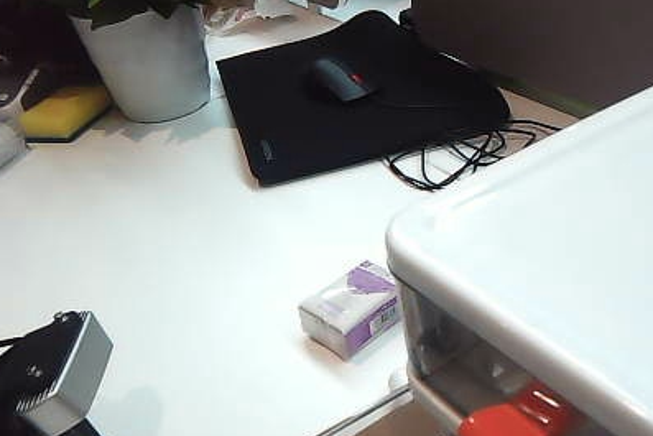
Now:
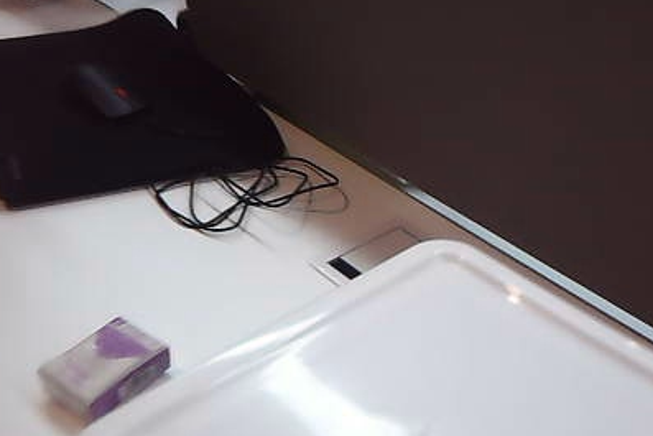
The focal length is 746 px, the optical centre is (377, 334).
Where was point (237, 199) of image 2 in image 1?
[466, 162]
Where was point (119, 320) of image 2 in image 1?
[366, 263]
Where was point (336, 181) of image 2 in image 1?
hidden
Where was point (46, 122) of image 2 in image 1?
[291, 112]
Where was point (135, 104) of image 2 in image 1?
[369, 87]
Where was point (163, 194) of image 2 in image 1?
[397, 164]
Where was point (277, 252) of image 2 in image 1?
hidden
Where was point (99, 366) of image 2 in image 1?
[352, 301]
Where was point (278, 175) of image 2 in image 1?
[506, 137]
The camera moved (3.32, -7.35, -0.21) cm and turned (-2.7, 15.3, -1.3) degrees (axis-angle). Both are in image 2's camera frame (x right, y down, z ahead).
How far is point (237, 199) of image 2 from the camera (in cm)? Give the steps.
In image 1: (466, 162)
Lens distortion: small
With the camera's turn undone = (466, 162) rotated by (2.7, -15.3, 1.3) degrees = (270, 124)
Disparity in y = 124 - 199 = -75 px
Pixels from centre = 124 - 334 = -210 px
Depth = (focal length × move down - pixels from centre × move ahead) / disparity = (746 × (-7.35) - (-210) × (-0.21)) / (-75) = (-5483.1 - 44.1) / (-75) = -5527.2 / (-75) = 73.7 cm
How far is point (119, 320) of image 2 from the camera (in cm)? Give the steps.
In image 1: (366, 263)
Lens distortion: small
With the camera's turn undone = (366, 263) rotated by (2.7, -15.3, 1.3) degrees = (163, 221)
Disparity in y = 221 - 320 = -99 px
Pixels from centre = 221 - 334 = -113 px
Depth = (focal length × move down - pixels from centre × move ahead) / disparity = (746 × (-7.35) - (-113) × (-0.21)) / (-99) = (-5483.1 - 23.73) / (-99) = -5506.83 / (-99) = 55.6 cm
